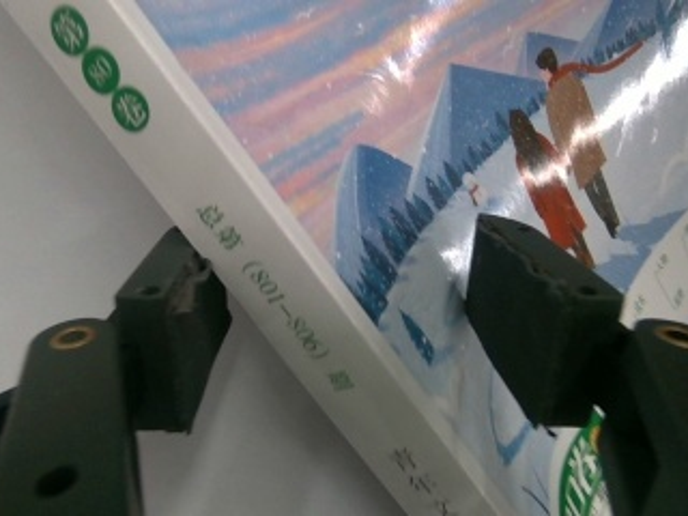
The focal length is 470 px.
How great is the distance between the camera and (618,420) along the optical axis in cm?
7.6

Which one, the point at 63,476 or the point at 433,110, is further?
the point at 433,110

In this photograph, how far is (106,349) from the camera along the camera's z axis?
66mm

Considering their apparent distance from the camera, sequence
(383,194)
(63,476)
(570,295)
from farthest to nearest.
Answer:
(383,194)
(570,295)
(63,476)

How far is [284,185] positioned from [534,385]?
59mm

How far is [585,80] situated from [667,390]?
14.6 cm

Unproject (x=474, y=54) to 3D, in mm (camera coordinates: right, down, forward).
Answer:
(39, -61, 142)

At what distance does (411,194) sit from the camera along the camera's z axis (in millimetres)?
114

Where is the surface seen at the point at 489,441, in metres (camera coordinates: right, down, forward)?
(0.034, 0.044, 0.112)

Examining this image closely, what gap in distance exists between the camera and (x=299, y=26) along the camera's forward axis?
0.099 m

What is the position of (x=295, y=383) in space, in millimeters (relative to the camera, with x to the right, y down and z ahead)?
(-13, 33, 120)

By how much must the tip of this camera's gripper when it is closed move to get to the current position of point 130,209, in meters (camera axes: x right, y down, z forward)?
(-0.060, -0.015, 0.008)

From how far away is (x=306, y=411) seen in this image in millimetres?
119

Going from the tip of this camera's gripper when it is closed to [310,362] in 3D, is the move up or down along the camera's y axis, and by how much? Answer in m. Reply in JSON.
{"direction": "down", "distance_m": 0.018}

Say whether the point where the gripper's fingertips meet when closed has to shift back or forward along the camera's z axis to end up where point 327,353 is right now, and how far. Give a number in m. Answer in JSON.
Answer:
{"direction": "back", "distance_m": 0.024}

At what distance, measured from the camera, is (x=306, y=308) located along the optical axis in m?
0.086

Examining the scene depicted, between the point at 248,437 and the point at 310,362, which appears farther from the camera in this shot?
the point at 248,437

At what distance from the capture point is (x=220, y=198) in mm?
81

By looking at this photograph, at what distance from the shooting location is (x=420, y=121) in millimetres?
122

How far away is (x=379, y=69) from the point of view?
0.377 feet

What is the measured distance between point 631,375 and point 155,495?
0.310ft

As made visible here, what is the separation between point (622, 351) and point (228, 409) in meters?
0.083

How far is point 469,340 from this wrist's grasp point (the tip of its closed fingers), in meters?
0.034

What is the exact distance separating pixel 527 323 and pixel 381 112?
59mm

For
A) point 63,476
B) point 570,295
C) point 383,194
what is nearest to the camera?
point 63,476

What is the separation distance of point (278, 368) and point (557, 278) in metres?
0.070

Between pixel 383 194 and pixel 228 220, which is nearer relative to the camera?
pixel 228 220
